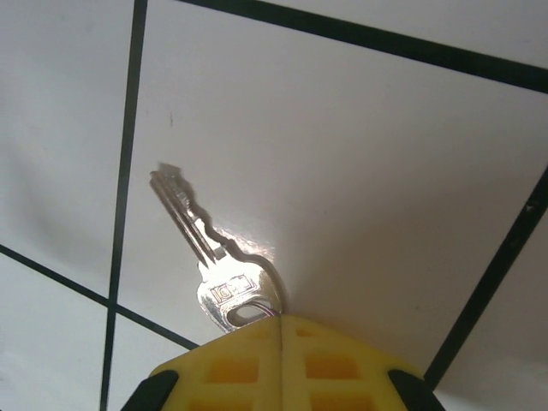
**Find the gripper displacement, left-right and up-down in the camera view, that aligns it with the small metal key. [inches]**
Left 0.5 inches and up 0.4 inches.

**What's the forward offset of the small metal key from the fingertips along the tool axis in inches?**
About 0.4 inches.

